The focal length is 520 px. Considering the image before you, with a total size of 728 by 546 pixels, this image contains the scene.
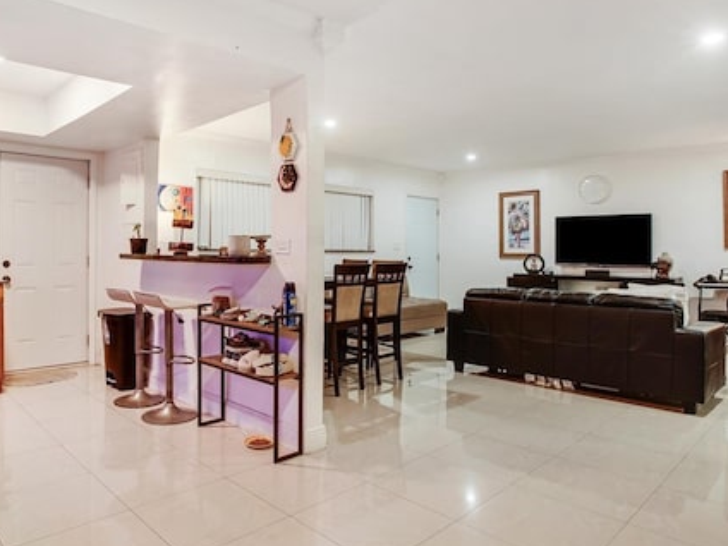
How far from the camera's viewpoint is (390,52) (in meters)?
3.55

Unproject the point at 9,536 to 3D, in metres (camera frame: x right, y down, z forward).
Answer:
(-1.46, 1.09, 1.99)

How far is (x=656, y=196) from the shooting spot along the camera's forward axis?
7.35 meters

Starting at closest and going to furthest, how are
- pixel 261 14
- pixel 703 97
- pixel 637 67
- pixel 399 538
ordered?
1. pixel 399 538
2. pixel 261 14
3. pixel 637 67
4. pixel 703 97

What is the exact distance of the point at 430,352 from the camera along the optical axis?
6.09 meters

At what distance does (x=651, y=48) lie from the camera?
3.66m

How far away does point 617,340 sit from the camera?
4.25 m

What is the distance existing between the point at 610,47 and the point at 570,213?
4.62 meters

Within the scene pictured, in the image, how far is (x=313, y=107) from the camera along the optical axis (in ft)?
9.82

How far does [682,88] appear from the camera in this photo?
4.55 meters

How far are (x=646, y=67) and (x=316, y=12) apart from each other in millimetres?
2588

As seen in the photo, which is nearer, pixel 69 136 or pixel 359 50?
pixel 359 50

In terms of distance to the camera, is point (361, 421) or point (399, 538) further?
point (361, 421)

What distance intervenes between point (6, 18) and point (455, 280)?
25.4 feet

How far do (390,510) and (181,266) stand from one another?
8.40 ft

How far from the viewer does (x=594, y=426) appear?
12.2 ft

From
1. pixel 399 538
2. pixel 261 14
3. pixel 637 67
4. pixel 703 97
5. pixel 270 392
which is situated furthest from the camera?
pixel 703 97

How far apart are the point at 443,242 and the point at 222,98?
20.6 ft

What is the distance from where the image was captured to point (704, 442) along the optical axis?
11.5 ft

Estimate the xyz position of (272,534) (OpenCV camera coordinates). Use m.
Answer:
(-0.39, 1.08, 2.15)

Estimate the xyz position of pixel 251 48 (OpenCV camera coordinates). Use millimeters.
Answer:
(-598, -1178, 2658)

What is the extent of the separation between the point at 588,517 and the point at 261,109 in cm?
397

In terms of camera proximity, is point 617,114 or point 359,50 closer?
point 359,50
